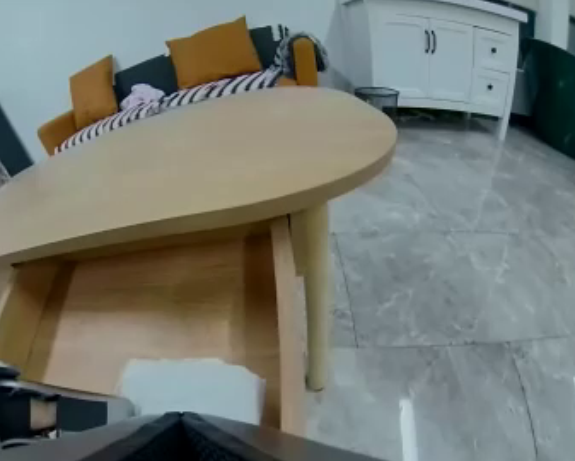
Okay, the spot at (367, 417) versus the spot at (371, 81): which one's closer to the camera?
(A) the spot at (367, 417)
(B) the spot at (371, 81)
(A) the spot at (367, 417)
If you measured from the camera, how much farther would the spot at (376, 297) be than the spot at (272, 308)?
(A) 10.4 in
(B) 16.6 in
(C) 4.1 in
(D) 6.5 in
(B) 16.6 in
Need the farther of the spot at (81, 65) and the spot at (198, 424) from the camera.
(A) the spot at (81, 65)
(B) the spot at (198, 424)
(A) the spot at (81, 65)
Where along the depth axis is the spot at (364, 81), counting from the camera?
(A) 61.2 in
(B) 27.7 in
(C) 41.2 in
(A) 61.2 in
